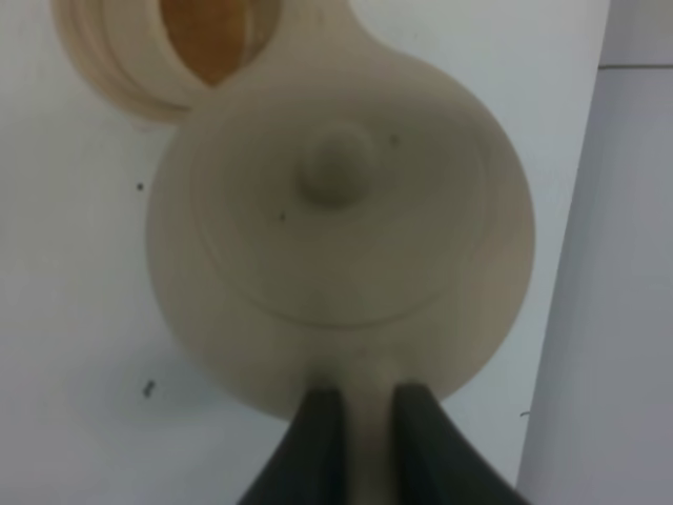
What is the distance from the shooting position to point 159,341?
0.24 meters

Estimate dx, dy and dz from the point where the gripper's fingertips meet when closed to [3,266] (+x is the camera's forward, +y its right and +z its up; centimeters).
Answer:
(7.9, -10.6, 2.6)

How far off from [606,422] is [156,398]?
0.31 m

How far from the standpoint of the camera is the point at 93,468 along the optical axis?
0.23 metres

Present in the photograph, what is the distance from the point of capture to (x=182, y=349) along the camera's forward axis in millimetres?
243

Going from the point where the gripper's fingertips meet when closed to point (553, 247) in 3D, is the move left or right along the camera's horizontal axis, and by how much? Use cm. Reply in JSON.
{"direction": "right", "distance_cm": 13.6}

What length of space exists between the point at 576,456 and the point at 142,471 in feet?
1.03

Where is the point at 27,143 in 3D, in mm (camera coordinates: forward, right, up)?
(197, -95, 33)

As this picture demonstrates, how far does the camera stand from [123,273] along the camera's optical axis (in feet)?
0.73

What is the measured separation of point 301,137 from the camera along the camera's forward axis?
0.633 ft

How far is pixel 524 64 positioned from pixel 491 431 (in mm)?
224

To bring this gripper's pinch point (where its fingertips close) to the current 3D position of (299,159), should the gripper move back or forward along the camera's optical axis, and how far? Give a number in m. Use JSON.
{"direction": "forward", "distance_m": 0.073}

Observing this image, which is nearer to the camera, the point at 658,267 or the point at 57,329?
the point at 57,329

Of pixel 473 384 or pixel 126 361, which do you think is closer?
pixel 126 361

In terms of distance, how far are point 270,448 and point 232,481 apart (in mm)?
21

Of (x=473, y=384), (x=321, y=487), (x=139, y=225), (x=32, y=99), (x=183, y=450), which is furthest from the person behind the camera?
(x=473, y=384)

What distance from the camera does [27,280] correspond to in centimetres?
20.4

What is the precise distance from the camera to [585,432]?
0.44 meters

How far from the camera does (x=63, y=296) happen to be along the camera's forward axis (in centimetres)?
21.2

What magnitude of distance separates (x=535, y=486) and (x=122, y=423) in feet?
1.09

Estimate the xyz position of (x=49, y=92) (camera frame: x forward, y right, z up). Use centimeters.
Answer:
(19.8, -8.8, 4.9)

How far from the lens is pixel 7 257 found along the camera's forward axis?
199mm

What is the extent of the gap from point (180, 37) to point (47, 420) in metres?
0.13

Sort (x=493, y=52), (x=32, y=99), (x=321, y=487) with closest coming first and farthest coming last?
(x=321, y=487) → (x=32, y=99) → (x=493, y=52)

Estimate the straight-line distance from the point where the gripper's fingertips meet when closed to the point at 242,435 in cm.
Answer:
16.6

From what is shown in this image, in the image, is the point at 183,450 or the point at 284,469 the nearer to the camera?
the point at 284,469

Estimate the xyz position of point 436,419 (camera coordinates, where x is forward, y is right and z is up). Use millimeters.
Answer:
(101, 15, -26)
